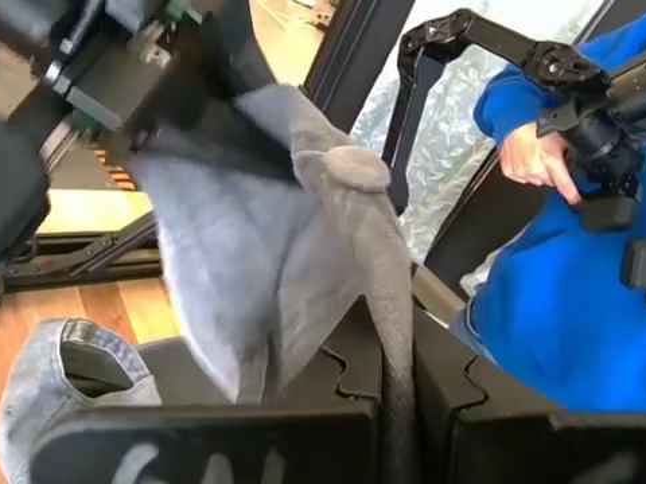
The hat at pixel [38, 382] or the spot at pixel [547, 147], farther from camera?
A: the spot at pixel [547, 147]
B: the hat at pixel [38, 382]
A
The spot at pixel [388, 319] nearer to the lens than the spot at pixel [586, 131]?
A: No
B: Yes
B
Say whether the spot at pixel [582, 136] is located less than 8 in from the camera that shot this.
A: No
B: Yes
A
